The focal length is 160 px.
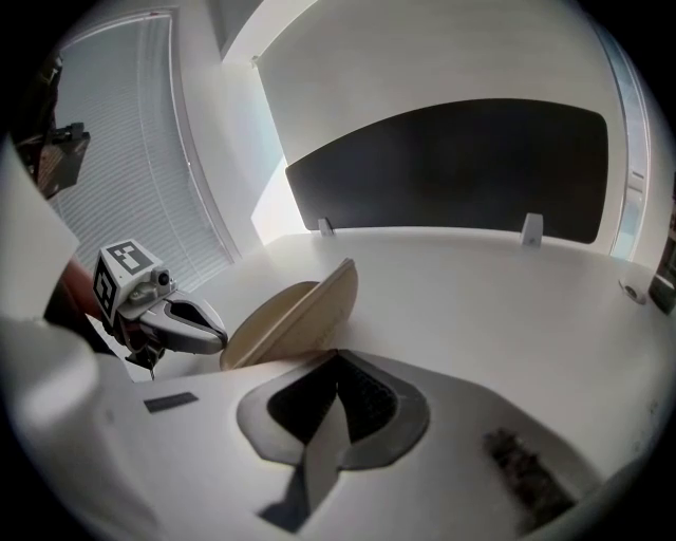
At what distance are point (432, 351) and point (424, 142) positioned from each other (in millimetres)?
341

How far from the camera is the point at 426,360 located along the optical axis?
0.408ft

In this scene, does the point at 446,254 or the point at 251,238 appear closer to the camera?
the point at 446,254

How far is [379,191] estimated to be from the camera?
13.59 inches

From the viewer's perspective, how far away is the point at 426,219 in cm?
31.9

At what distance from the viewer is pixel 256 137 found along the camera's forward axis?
0.570 m

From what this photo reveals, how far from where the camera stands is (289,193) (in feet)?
2.476

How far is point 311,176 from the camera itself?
431mm

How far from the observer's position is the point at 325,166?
38.3 cm

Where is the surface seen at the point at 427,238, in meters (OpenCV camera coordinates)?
(0.189, -0.067, 0.319)

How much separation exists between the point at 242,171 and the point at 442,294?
0.825m

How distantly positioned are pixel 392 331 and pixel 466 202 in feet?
0.935

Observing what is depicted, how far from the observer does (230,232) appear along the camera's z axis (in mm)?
587

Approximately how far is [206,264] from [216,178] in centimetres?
35.9

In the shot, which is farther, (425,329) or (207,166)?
(207,166)

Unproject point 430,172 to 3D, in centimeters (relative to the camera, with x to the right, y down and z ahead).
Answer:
(17.6, -18.8, 26.0)

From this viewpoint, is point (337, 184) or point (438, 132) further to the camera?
point (337, 184)

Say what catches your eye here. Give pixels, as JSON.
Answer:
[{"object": "raised lid", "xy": [301, 308]}]
